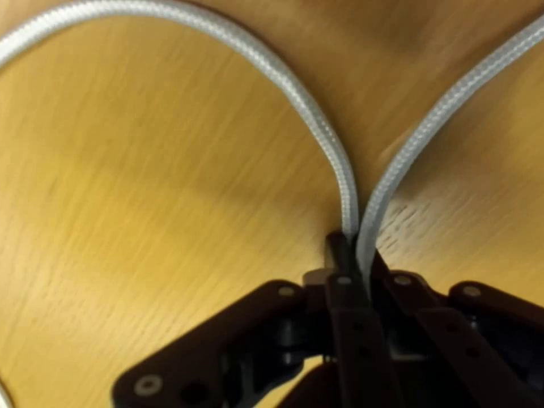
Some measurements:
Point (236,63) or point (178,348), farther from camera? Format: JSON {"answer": "point (236,63)"}
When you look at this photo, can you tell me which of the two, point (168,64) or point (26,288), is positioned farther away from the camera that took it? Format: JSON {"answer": "point (26,288)"}
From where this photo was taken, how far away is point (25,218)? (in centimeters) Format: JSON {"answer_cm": 18.2}
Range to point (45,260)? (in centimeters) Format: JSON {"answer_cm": 19.5}
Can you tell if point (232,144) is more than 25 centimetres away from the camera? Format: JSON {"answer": false}
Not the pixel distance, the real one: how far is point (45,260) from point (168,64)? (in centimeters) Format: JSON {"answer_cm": 11.5}
